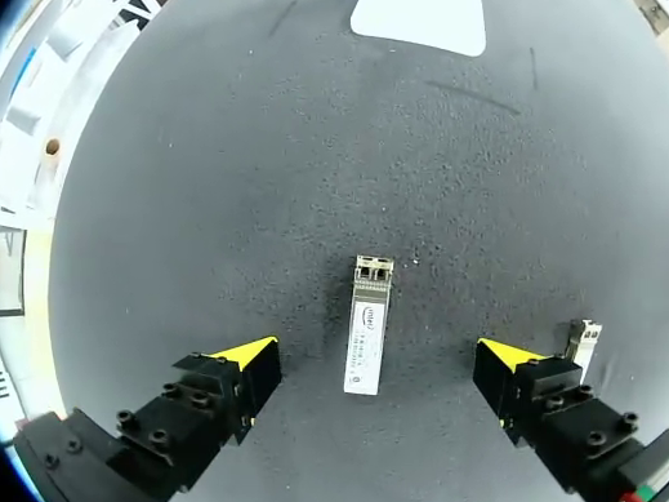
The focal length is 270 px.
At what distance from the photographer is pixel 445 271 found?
0.108 metres

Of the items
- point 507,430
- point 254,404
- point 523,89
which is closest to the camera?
point 507,430

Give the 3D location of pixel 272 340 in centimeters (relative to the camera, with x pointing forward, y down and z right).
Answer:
(11.1, 3.8, -2.7)

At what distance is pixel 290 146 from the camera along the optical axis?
12.0cm

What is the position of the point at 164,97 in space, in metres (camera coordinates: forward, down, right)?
(0.135, -0.100, -0.120)

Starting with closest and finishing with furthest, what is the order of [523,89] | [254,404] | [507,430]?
[507,430]
[254,404]
[523,89]

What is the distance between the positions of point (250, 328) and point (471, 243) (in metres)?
0.105

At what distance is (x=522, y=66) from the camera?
10.7cm

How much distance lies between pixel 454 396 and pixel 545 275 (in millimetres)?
73

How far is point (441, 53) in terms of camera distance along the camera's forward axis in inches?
4.47

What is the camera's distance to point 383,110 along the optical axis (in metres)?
0.115

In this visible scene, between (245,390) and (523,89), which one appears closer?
(245,390)

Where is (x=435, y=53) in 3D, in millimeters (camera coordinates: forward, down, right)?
(114, -111, 51)

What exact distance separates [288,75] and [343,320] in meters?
0.128

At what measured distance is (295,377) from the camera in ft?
0.370

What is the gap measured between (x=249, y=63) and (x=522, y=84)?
0.532 feet

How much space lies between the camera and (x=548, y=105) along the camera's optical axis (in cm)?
10.4

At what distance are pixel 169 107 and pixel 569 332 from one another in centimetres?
26.7

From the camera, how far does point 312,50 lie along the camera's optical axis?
0.123m

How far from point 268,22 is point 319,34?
4.3 cm

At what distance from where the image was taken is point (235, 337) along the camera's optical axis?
0.384 ft

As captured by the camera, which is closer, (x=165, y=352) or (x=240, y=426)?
(x=240, y=426)

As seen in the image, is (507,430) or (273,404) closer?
(507,430)
